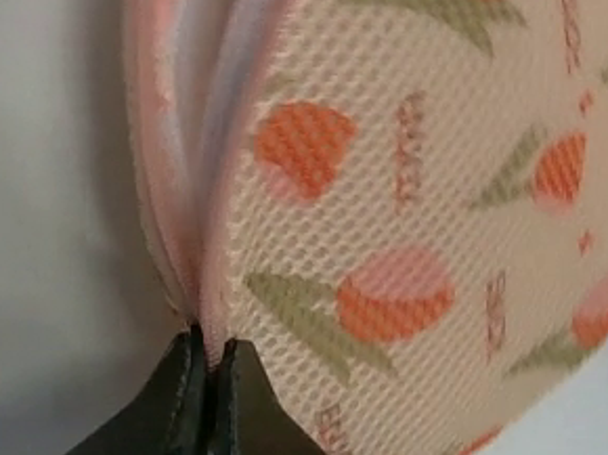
The spot at (430, 447): more than 30 cm from the lens or not?

No.

Which sits in front relative to the camera, the spot at (594, 15) or the spot at (422, 248)?

The spot at (422, 248) is closest.

At what distance from the camera does the spot at (558, 152) appear? In centimetres, please.

Depth: 20.2 cm.

Give me the range from the camera to the spot at (579, 154). In centimetres, please.

20.8 cm.

I need to know which is nearer the camera, the spot at (269, 414) or the spot at (588, 118).

The spot at (269, 414) is the nearer one.

